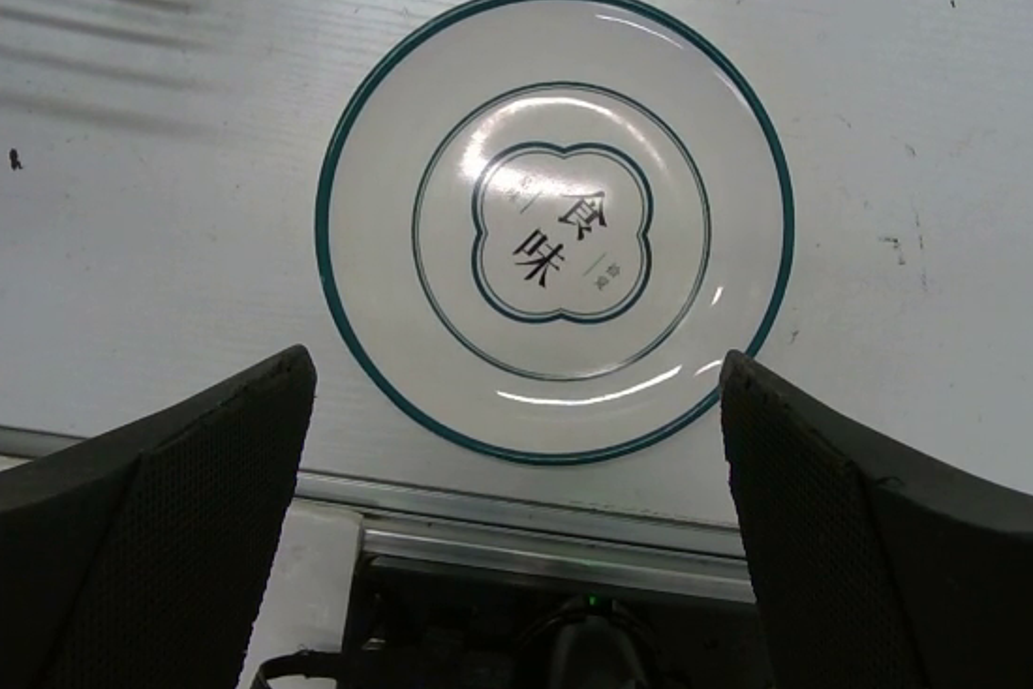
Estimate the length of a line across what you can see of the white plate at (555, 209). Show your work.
Real size ≈ 18.5 cm
Opposite edges: (398, 406), (707, 43)
Apparent size = √((707 − 398)² + (406 − 43)²) = 477 px
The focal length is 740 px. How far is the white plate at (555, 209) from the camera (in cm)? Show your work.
Depth = focal length × real size / apparent size = 740 × 18.5 / 477 = 28.7 cm
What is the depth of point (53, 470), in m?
0.09
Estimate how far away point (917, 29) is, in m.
0.29
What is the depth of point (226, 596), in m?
0.11
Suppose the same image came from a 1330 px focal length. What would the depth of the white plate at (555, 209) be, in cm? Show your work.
Depth = focal length × real size / apparent size = 1330 × 18.5 / 477 = 51.6 cm
